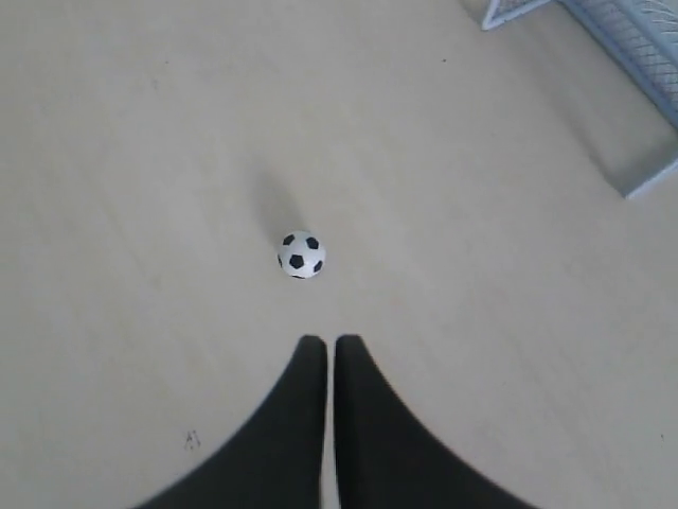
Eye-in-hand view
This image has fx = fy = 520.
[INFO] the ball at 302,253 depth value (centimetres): 37.1
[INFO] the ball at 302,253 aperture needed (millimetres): 35
